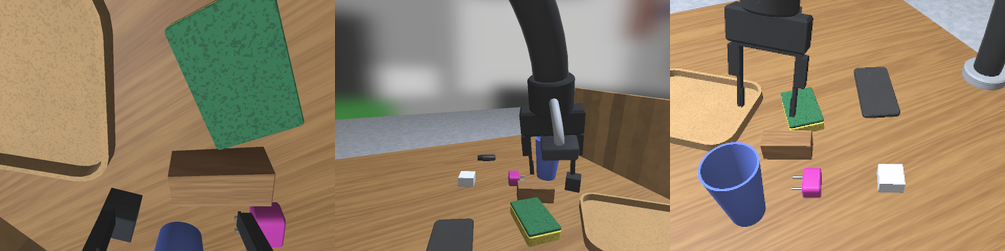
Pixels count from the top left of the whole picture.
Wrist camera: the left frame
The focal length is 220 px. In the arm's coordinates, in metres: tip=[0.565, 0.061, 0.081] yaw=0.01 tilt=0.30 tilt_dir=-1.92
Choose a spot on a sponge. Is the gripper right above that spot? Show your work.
Sponge: pixel (237, 69)
Going straight down, the gripper lands at: (183, 146)
Error right in the image ≈ 0.031 m
Error up in the image ≈ 0.078 m
Image right, in the arm's axes = (cos(yaw), sin(yaw)) = (cos(0.01), sin(0.01)) = (1.000, 0.010)
Image up, in the arm's axes = (-sin(yaw), cos(yaw)) = (-0.010, 1.000)
Move = error right × image right + error up × image up = 0.031 × (1.000, 0.010) + 0.078 × (-0.010, 1.000) = (0.030, 0.078) m
New position = tip + move = (0.565, 0.061) + (0.030, 0.078) = (0.595, 0.139) m
Length of the move = √(0.030² + 0.078²) = 0.084 m
Lined up (within 0.02 m)? 0.084 ≥ 0.02, so no
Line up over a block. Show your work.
Block: pixel (221, 177)
Going straight down, the gripper lands at: (183, 146)
Error right in the image ≈ 0.030 m
Error up in the image ≈ 0.001 m
Image right, in the arm's axes = (cos(yaw), sin(yaw)) = (cos(0.01), sin(0.01)) = (1.000, 0.010)
Image up, in the arm's axes = (-sin(yaw), cos(yaw)) = (-0.010, 1.000)
Move = error right × image right + error up × image up = 0.030 × (1.000, 0.010) + 0.001 × (-0.010, 1.000) = (0.030, 0.001) m
New position = tip + move = (0.565, 0.061) + (0.030, 0.001) = (0.595, 0.062) m
Length of the move = √(0.030² + 0.001²) = 0.030 m
Lined up already (within 0.02 m)? 0.030 ≥ 0.02, so no
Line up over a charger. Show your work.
Charger: pixel (269, 223)
Going straight down, the gripper lands at: (183, 146)
Error right in the image ≈ 0.081 m
Error up in the image ≈ -0.058 m
Image right, in the arm's axes = (cos(yaw), sin(yaw)) = (cos(0.01), sin(0.01)) = (1.000, 0.010)
Image up, in the arm's axes = (-sin(yaw), cos(yaw)) = (-0.010, 1.000)
Move = error right × image right + error up × image up = 0.081 × (1.000, 0.010) + (-0.058) × (-0.010, 1.000) = (0.082, -0.057) m
New position = tip + move = (0.565, 0.061) + (0.082, -0.057) = (0.647, 0.004) m
Length of the move = √(0.082² + (-0.057)²) = 0.100 m
Lined up already (within 0.02 m)? 0.100 ≥ 0.02, so no
